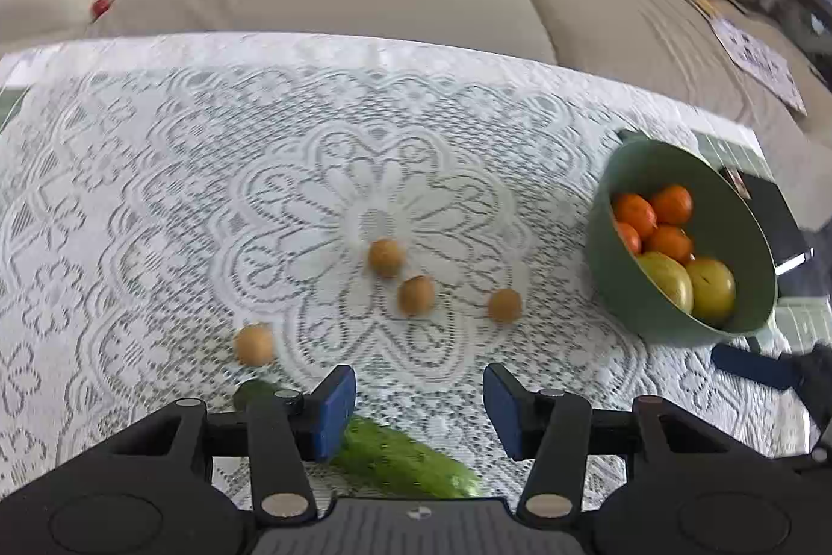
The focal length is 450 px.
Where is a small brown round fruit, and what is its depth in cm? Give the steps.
Pixel: (417, 293)
Edge pixels: (416, 276), (416, 314)
Span in pixels = 314 - 276 = 38 px
True span ~ 2.6 cm
Distance = focal length * true span / span in pixels = 450 * 2.6 / 38 = 30.8 cm
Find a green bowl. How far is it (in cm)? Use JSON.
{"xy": [725, 231], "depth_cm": 36.9}
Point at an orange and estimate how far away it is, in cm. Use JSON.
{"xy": [672, 203], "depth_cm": 36.7}
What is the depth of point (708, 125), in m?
0.574
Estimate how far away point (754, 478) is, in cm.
5.5
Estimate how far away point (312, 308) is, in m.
0.309
